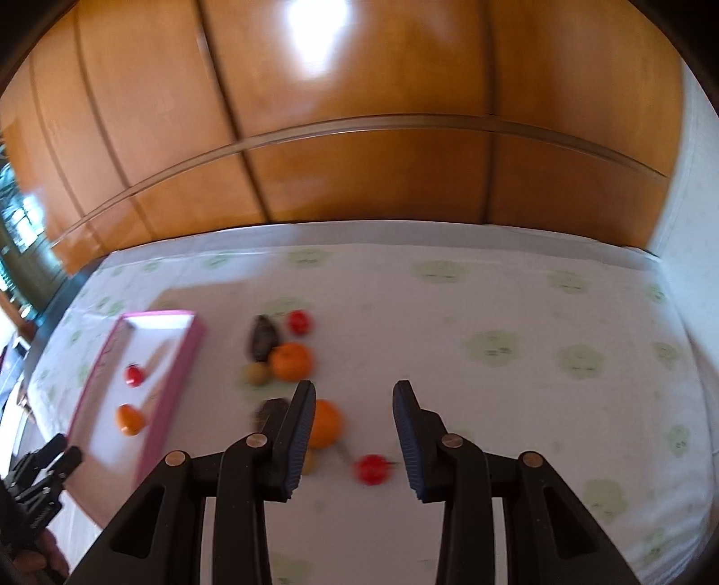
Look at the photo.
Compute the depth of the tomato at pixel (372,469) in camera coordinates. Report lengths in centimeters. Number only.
18.2
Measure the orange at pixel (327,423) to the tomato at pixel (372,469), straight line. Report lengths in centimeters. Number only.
5.0
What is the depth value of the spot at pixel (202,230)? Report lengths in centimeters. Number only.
53.6
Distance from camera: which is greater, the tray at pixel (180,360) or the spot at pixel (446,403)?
tray at pixel (180,360)
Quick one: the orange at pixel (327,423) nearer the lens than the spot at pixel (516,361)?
yes
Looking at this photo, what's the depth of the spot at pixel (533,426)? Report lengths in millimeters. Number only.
194
